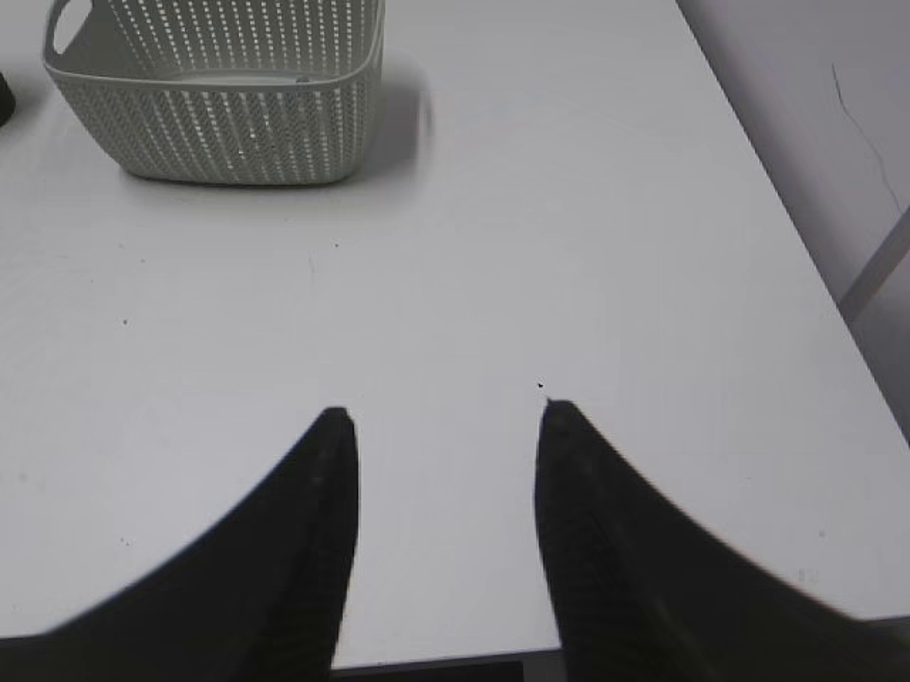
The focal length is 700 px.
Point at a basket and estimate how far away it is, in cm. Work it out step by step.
Pixel: (215, 85)
Edges: (61, 93), (376, 93)
Apparent size = 376 - 61 = 315 px
Physical size ~ 18.8 cm
Distance = focal length * physical size / apparent size = 700 * 18.8 / 315 = 41.8 cm
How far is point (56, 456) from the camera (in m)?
0.360
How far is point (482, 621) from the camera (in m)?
0.314
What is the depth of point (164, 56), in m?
0.540
